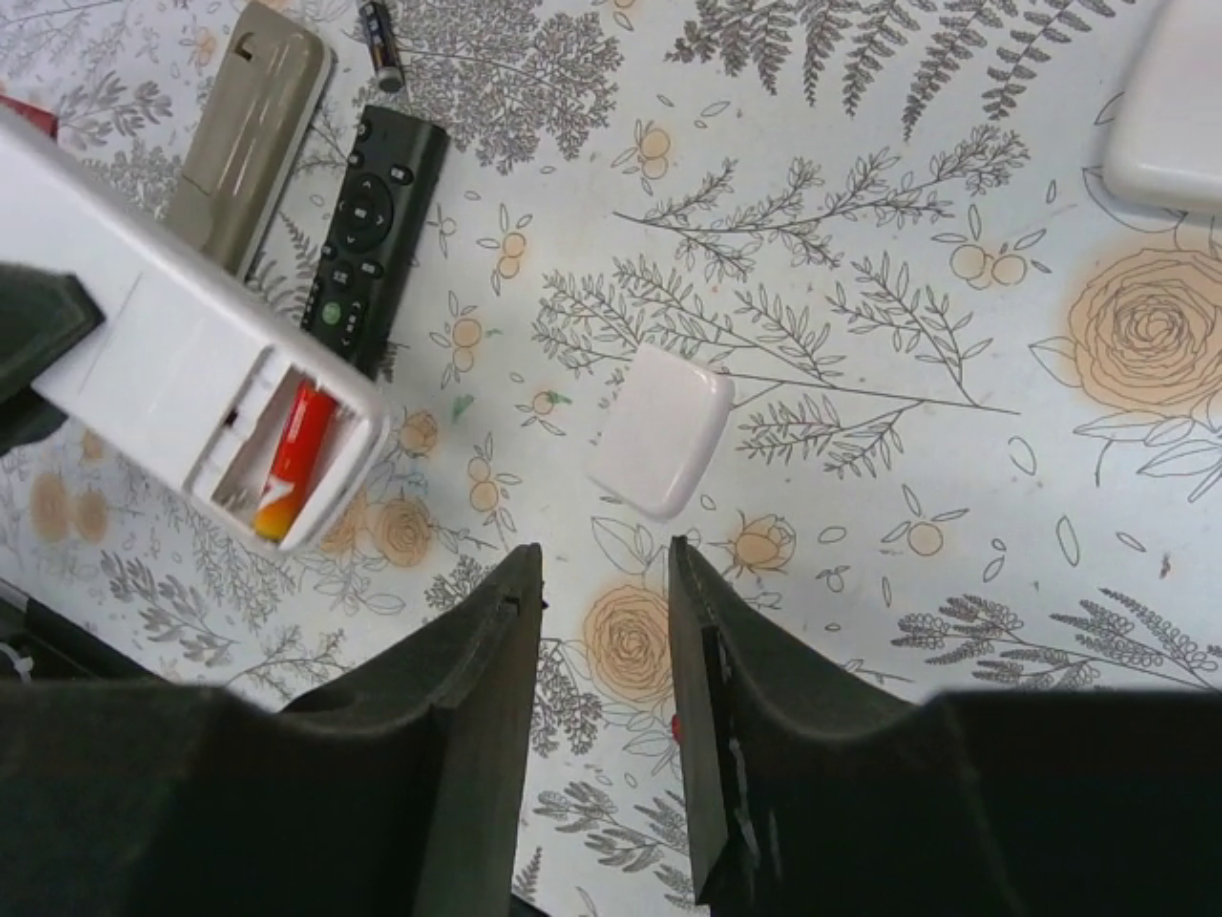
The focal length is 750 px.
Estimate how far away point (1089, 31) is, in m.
0.190
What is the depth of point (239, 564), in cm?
33.9
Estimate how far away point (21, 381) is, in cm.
18.2
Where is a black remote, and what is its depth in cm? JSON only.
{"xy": [375, 214], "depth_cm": 28.0}
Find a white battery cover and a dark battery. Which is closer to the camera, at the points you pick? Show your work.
White battery cover: at (661, 430), depth ≈ 23.8 cm
Dark battery: at (382, 39), depth ≈ 28.7 cm
Compare the depths: 23.8 < 28.7
Answer: white battery cover
